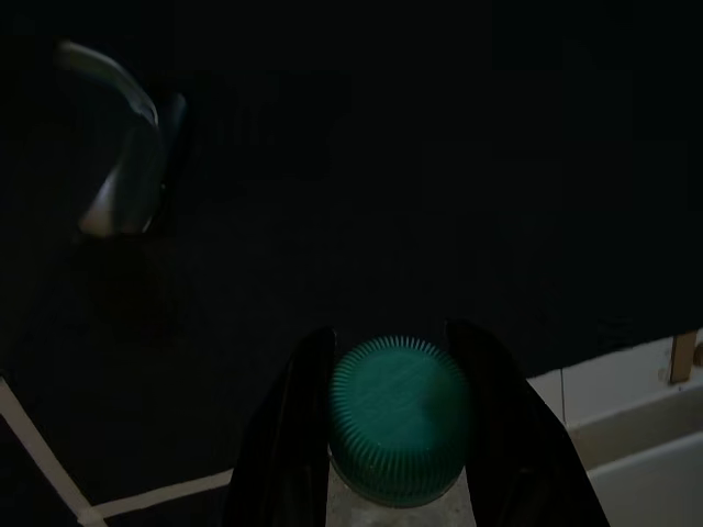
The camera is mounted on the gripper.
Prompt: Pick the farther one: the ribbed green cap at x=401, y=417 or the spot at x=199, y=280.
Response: spot at x=199, y=280

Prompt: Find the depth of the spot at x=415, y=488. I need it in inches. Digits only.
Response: 2.9

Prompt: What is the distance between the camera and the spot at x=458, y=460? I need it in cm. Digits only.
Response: 7.7

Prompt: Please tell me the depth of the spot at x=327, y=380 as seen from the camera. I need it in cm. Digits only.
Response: 8.6

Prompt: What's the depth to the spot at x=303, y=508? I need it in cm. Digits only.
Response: 6.6

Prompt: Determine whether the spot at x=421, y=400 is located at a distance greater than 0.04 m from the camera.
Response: yes

